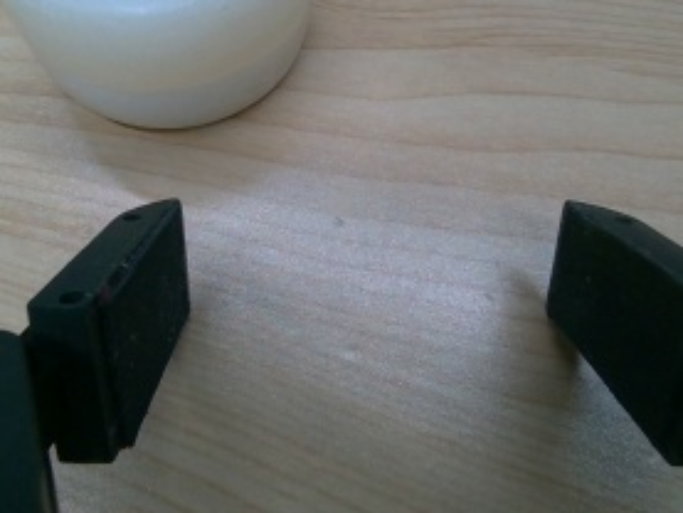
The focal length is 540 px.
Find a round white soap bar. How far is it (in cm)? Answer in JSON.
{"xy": [161, 6], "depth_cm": 9.6}
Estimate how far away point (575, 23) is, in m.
0.14
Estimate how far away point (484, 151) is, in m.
0.12
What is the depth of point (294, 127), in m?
0.12
